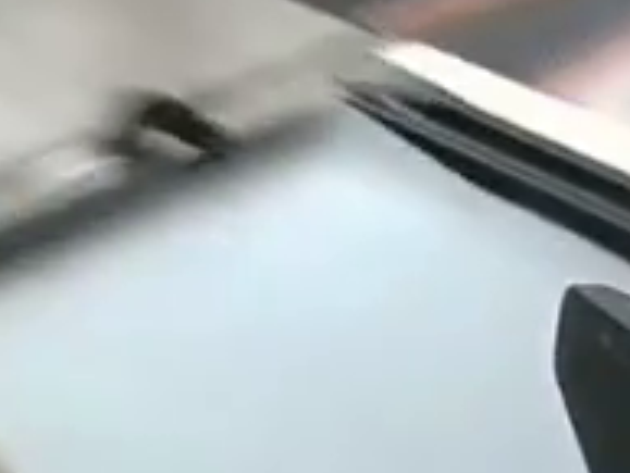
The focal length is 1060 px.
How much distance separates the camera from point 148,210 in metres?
0.591

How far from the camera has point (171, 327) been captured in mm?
509

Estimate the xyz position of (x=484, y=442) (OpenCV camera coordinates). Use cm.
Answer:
(7.1, 8.9, 49.2)

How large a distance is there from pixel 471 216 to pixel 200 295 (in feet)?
0.641

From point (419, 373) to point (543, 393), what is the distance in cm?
5.8

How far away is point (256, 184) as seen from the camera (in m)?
0.640

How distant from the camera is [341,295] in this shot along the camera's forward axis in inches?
22.16

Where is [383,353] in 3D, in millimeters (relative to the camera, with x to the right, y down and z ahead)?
(30, 55, 528)

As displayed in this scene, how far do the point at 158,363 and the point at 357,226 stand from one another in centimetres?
17.8

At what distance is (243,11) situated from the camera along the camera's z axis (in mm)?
3187

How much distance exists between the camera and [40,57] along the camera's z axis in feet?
8.748

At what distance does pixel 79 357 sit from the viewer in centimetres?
47.6

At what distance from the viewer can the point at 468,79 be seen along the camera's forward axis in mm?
823

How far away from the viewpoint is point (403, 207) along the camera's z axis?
652 mm

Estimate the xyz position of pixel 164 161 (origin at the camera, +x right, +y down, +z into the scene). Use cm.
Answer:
(-9.1, -4.5, 62.4)
